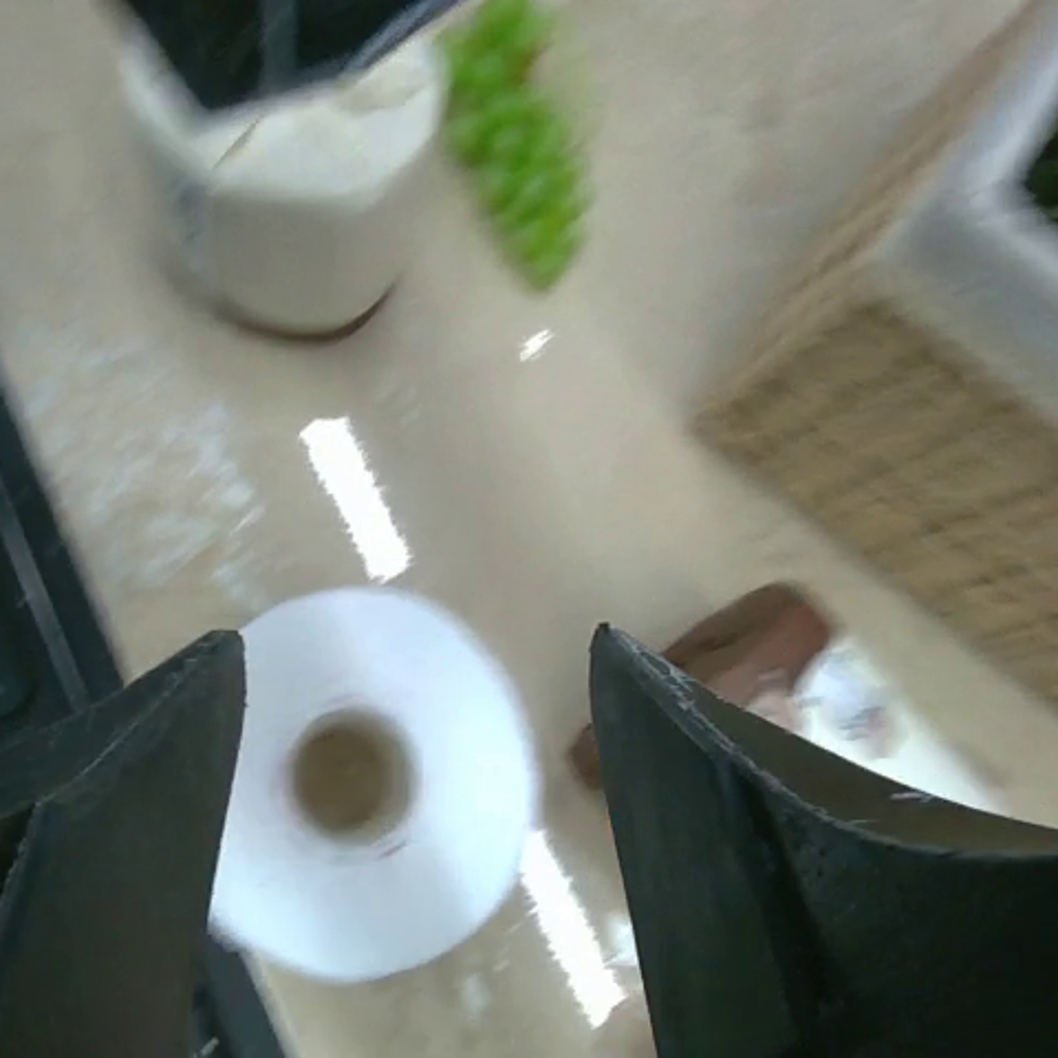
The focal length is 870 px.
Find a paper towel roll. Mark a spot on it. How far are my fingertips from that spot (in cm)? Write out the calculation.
Where the fingertips would meet: at (415, 646), depth ≈ 14.9 cm
Paper towel roll: at (384, 710), depth ≈ 26.7 cm
Forward = object depth − fingertip depth = 26.7 − 14.9 = 11.8 cm
Right of the fingertips ≈ -1.0 cm
Down from the fingertips ≈ 3.4 cm
Distance = √(forward² + right² + down²) = √(11.8² + (-1.0)² + 3.4²) = 12.3 cm
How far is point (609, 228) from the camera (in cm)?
44.3
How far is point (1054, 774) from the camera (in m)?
0.40
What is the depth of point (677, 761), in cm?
10.1
